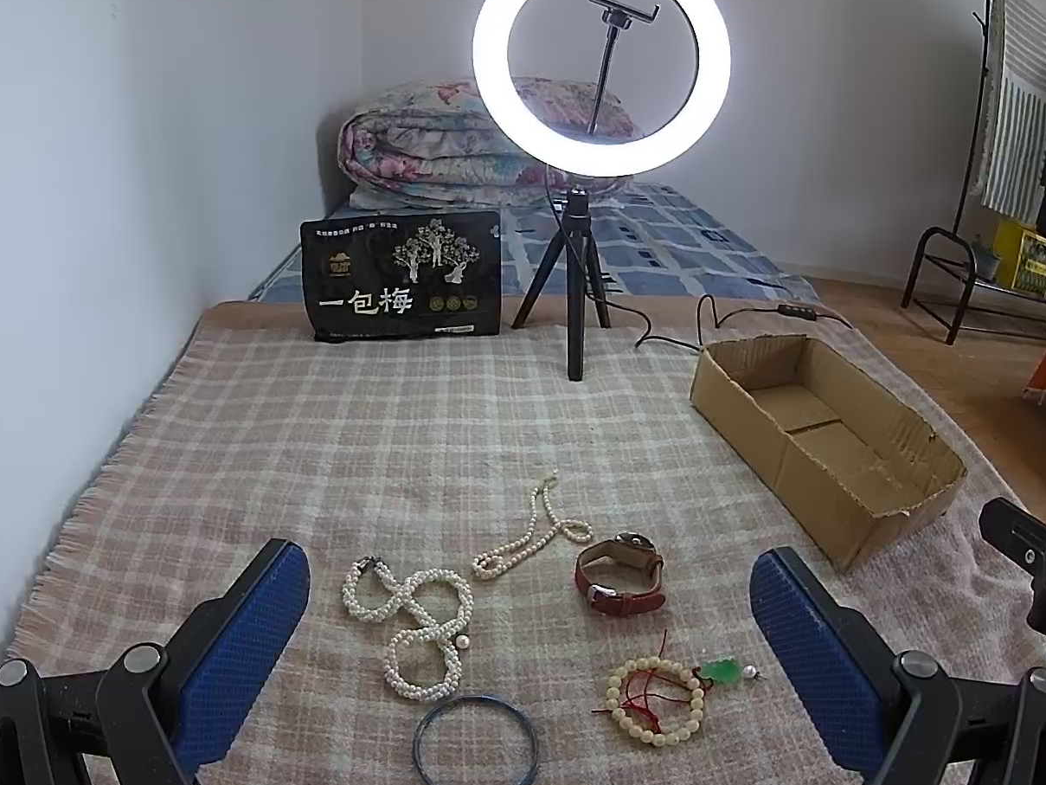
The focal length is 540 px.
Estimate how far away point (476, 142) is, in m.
1.173
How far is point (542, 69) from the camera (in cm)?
148.2
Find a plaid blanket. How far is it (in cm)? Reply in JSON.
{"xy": [409, 453], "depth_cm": 45.5}
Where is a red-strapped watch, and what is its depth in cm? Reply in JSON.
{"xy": [631, 550], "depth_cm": 35.5}
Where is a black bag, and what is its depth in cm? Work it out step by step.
Pixel: (409, 273)
Endpoints: (399, 214), (405, 336)
Size in pixels = sqrt((405 - 399)**2 + (336 - 214)**2) = 122 px
True size ~ 14.4 cm
Distance from the camera = focal length * true size / size in pixels = 540 * 14.4 / 122 = 63.7 cm
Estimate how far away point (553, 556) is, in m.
0.368
